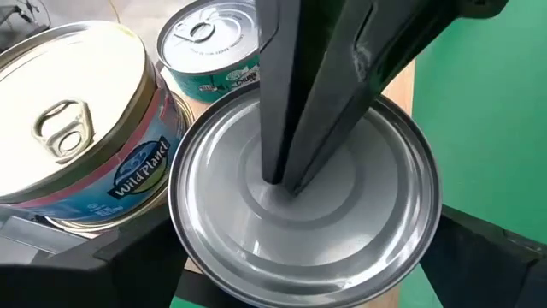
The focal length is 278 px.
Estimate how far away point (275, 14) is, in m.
0.068
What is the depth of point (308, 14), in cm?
6.5
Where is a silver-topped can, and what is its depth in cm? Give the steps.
Location: (298, 213)
Endpoints: (169, 192), (440, 209)
Span in the image = √((440 - 169)² + (209 - 192)²) = 272 px
True span ≈ 7.8 cm
Distance = focal length × true span / span in the image = 278 × 7.8 / 272 = 8.0 cm
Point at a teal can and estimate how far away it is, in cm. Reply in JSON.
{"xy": [209, 52], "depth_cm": 18.6}
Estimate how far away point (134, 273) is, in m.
0.067
